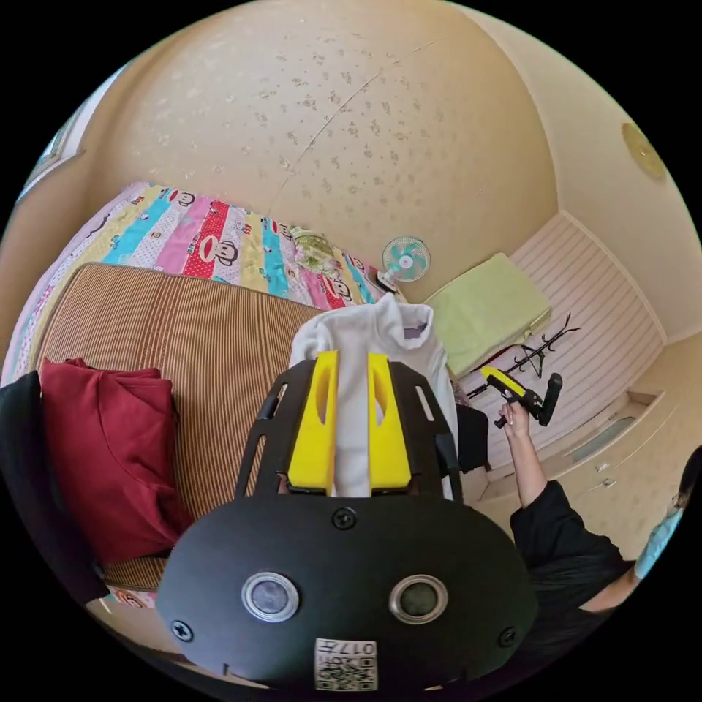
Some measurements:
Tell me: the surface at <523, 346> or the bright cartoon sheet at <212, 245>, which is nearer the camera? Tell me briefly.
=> Going with the bright cartoon sheet at <212, 245>.
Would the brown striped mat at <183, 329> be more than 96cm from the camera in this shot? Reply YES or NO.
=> NO
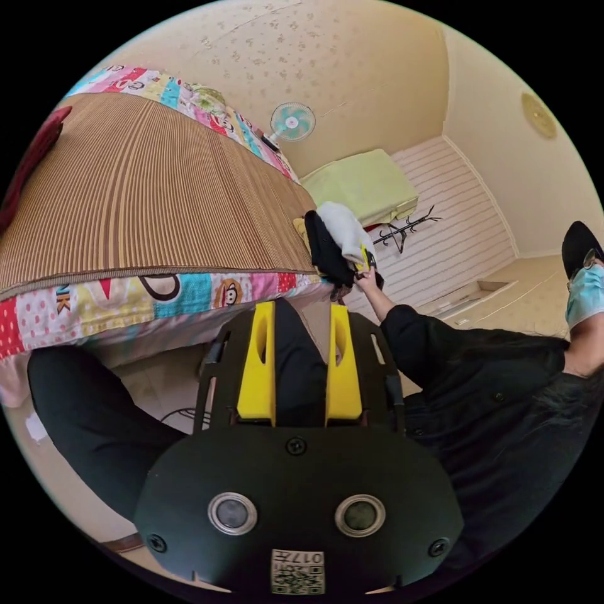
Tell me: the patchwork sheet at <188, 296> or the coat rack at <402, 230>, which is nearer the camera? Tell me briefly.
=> Going with the patchwork sheet.
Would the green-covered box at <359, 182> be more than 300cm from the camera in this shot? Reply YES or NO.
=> NO
